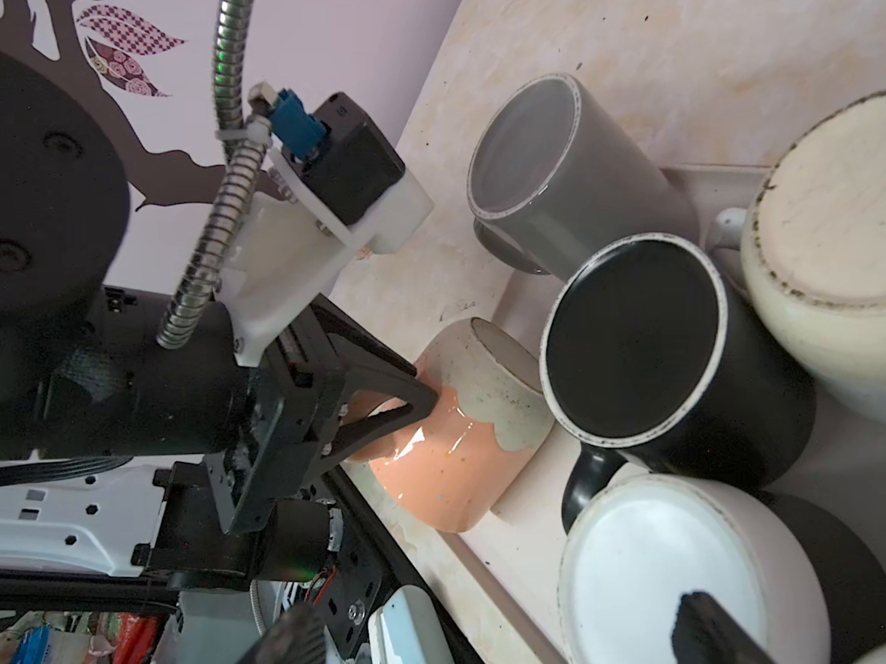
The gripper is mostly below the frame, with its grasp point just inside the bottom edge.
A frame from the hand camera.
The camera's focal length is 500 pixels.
<question>is the black mug @ (676, 390) more right than the gripper fingers
Yes or no?</question>
<answer>yes</answer>
<question>What's the distance to the black mug @ (676, 390) from the camera position?</question>
<answer>16.8 centimeters</answer>
